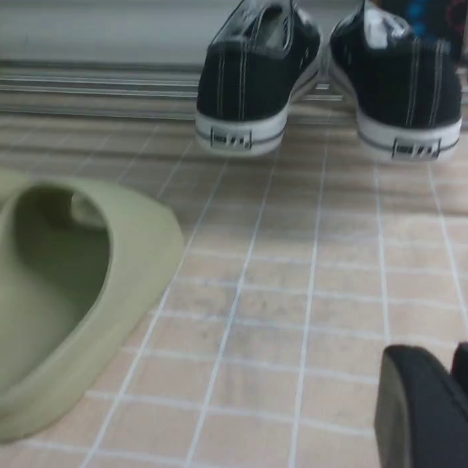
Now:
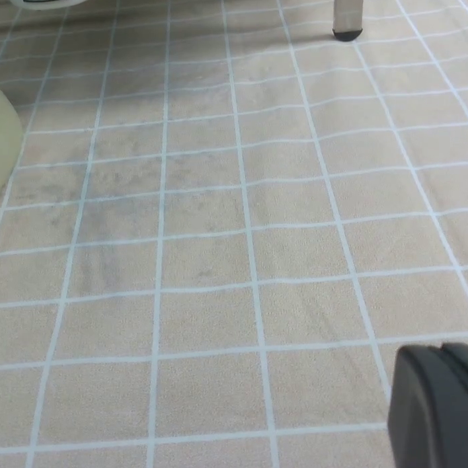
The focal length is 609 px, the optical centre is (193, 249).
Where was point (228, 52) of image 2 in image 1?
[378, 211]
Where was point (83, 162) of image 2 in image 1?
[234, 285]
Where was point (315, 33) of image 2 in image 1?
[466, 209]
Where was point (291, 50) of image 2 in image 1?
[441, 221]
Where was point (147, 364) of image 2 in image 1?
out of view
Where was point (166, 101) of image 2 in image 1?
[315, 245]
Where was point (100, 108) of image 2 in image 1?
[254, 240]
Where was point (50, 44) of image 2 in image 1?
[214, 177]
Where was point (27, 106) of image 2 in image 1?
[189, 227]
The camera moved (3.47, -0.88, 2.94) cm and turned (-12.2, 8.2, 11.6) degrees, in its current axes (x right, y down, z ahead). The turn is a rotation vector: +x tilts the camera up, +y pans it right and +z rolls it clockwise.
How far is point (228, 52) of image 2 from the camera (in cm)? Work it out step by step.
Same point in image 1: (378, 211)
Lens distortion: small
Corrected for the turn = (378, 211) rotated by (12.2, -8.2, -11.6) degrees = (268, 52)
Parallax in x = 268 - 228 = 40 px
Pixels from centre = 268 - 193 = 75 px
Depth = (focal length * move right - pixels from centre * move ahead) / parallax = (609 * 3.47 - 75 * 2.94) / 40 = (2113.23 - 220.5) / 40 = 1892.73 / 40 = 47.3 cm
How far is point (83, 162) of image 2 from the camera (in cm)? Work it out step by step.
Same point in image 1: (234, 285)
Lens distortion: small
Corrected for the turn = (234, 285) rotated by (12.2, -8.2, -11.6) degrees = (140, 155)
Parallax in x = 140 - 83 = 57 px
Pixels from centre = 140 - 193 = -53 px
Depth = (focal length * move right - pixels from centre * move ahead) / parallax = (609 * 3.47 - (-53) * 2.94) / 57 = (2113.23 - (-155.82)) / 57 = 2269.05 / 57 = 39.8 cm
